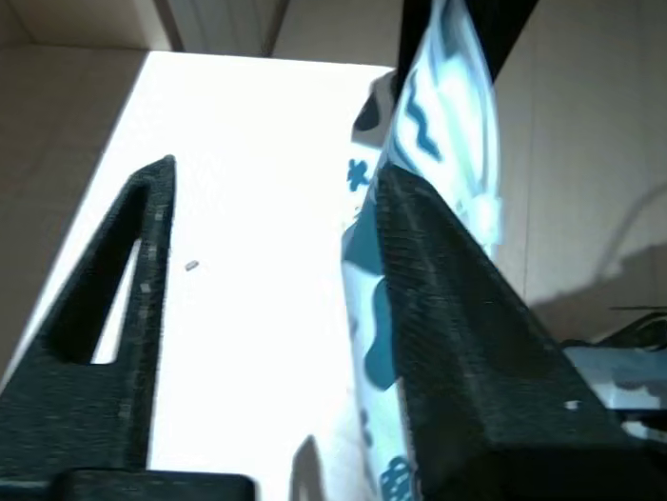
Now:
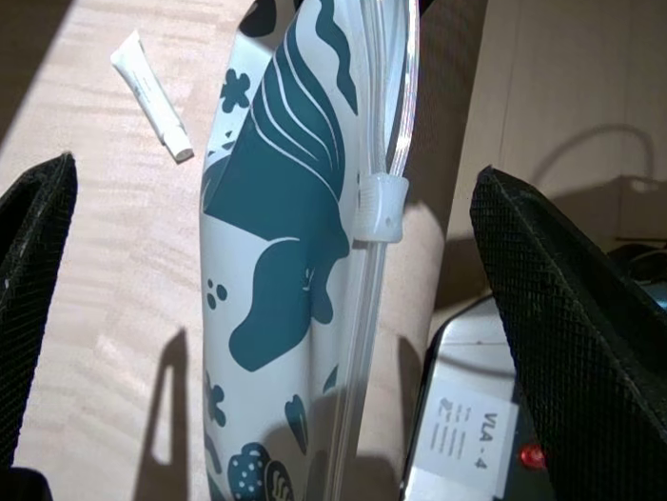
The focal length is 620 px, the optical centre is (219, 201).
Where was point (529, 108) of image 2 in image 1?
[551, 185]
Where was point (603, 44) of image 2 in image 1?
[618, 119]
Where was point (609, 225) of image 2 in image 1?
[645, 294]
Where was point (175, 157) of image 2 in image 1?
[184, 265]
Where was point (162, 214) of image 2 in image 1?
[176, 311]
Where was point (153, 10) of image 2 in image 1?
[167, 151]
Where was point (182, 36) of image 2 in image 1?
[189, 170]
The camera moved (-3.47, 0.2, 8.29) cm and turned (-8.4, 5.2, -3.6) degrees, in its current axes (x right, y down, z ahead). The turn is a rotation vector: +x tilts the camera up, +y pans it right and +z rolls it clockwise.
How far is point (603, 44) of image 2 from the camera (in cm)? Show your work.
In image 1: (618, 119)
Lens distortion: too large to triangulate
Depth by eye: about 115.6 cm
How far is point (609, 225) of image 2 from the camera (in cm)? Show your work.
In image 1: (645, 294)
Lens distortion: too large to triangulate
Depth by eye: about 102.5 cm
